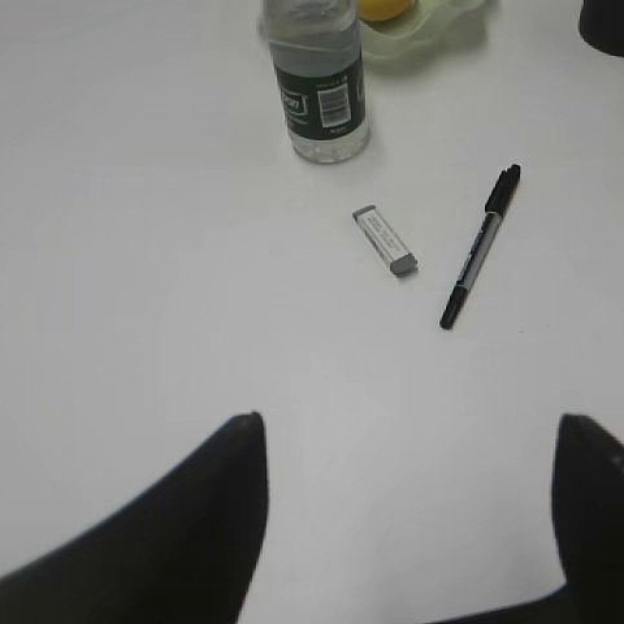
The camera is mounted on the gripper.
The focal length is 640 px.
Looking down the gripper's axis, how far ahead of the tips is the bottle (cm)? Reply in plain English.
Answer:
That'd be 31.2 cm.
How far are the fingers' ends from the eraser seen at (389,246) (cm)? Reply in plain English.
Answer:
Approximately 29.7 cm.
The bottle: lateral and vertical shift needed to align the TCP (cm)? Reply in plain English.
Answer:
I'd say 5.4 cm left and 7.8 cm up.
What distance is the pen seen at (507,181) from the robot's fingertips (cm)? Reply in plain English.
Answer:
The fingertips are 34.6 cm from the pen seen at (507,181).
